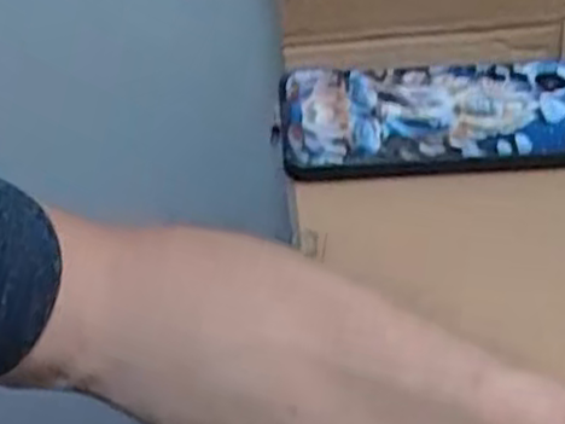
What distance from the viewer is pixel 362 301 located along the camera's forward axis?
1.004 ft

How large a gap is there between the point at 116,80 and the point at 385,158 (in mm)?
198

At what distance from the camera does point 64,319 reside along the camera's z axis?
0.353 metres

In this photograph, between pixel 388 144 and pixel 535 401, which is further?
pixel 388 144

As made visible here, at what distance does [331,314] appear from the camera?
0.306m

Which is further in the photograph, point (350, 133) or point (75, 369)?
point (350, 133)

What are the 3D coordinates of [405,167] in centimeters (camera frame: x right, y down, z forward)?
(6.0, -2.2, 41.9)

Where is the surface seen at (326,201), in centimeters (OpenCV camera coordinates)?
(2.2, -0.5, 42.3)

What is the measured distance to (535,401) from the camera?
0.238 meters

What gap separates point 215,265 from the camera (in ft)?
1.140

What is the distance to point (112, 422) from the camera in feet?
2.725

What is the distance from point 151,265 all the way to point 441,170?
149 millimetres

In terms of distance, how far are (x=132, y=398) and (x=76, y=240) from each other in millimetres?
68

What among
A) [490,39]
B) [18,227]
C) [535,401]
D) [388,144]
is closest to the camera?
[535,401]

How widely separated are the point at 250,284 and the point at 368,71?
175 millimetres

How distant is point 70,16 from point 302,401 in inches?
12.54

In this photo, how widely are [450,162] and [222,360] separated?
166 millimetres

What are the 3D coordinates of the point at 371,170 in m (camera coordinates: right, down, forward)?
(0.043, -0.020, 0.420)

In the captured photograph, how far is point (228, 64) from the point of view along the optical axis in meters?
0.507

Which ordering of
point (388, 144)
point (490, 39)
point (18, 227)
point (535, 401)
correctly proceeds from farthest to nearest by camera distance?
point (490, 39)
point (388, 144)
point (18, 227)
point (535, 401)

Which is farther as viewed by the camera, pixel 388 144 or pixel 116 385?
pixel 388 144

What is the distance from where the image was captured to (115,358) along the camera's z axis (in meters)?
0.345

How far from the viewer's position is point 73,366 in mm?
351
